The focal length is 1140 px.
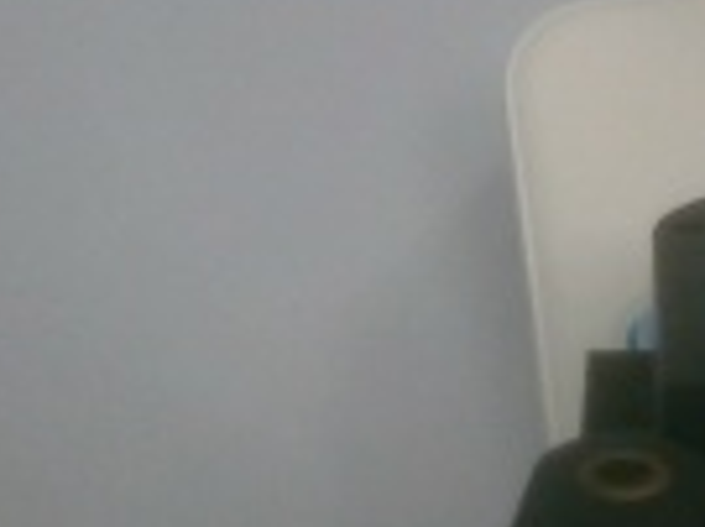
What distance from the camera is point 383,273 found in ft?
0.527

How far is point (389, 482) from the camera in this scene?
0.494 feet

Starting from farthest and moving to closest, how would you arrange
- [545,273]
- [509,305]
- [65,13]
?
1. [65,13]
2. [509,305]
3. [545,273]

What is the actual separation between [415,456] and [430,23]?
0.215 feet

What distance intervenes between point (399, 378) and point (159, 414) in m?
0.031

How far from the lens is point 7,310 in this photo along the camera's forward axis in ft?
0.555

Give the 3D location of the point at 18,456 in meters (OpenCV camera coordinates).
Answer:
(-0.041, 0.024, 0.162)

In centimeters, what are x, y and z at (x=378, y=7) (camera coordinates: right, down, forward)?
(0.4, -3.9, 17.6)

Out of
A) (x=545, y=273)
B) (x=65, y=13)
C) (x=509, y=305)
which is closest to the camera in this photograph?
(x=545, y=273)

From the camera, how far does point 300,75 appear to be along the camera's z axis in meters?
0.174

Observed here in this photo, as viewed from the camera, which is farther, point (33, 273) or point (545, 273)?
point (33, 273)

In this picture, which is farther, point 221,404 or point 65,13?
point 65,13

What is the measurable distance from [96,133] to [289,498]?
62 mm

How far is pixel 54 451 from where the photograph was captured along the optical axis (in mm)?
161

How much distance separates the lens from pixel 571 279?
0.410 feet

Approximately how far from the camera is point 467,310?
0.514 ft

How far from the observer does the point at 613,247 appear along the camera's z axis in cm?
12.5

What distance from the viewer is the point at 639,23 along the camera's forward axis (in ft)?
0.441

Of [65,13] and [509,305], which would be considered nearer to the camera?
[509,305]

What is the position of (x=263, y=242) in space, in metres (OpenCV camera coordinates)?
(-0.011, -0.003, 0.166)

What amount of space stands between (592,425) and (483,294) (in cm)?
7.3

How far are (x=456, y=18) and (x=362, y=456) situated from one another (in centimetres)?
6.7

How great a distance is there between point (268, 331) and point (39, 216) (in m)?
0.037
